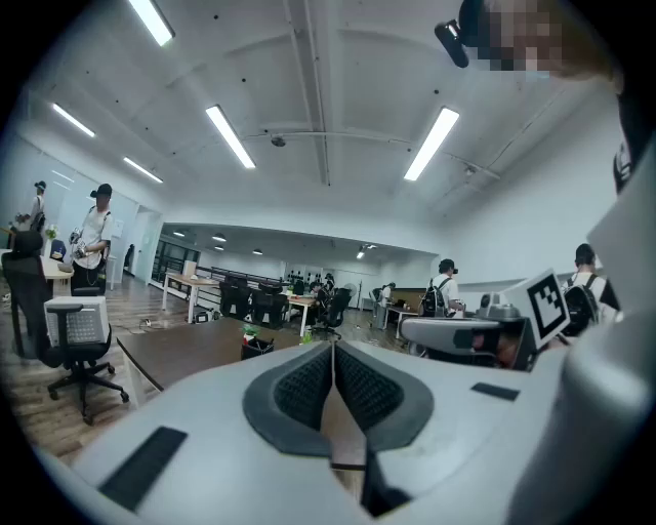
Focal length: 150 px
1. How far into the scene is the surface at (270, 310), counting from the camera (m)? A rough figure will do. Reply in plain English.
The z-distance from the camera to the surface at (270, 310) is 2.2 m.
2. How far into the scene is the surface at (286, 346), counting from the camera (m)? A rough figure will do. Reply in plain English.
The z-distance from the camera to the surface at (286, 346) is 0.8 m.
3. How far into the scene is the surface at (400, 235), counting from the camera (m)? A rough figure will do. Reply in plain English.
The z-distance from the camera to the surface at (400, 235) is 3.2 m.
